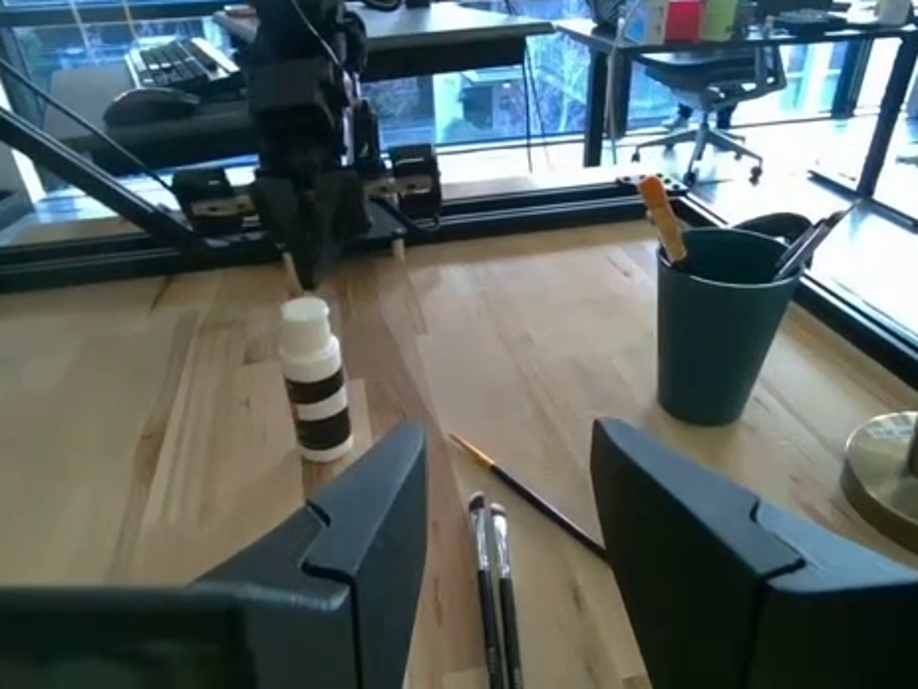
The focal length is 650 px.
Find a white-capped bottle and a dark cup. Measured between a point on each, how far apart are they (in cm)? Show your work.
White-capped bottle: at (308, 342), depth: about 34.7 cm
Dark cup: at (722, 298), depth: about 34.9 cm
Offset in the image plane: about 22.5 cm
Depth offset = 34.9 - 34.7 = 0.2 cm
Total distance = sqrt(offset in the image plane^2 + depth offset^2) = sqrt(22.5^2 + 0.2^2) = 22.5 cm
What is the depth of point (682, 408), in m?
0.409
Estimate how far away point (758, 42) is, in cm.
213.9
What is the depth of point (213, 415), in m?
0.432
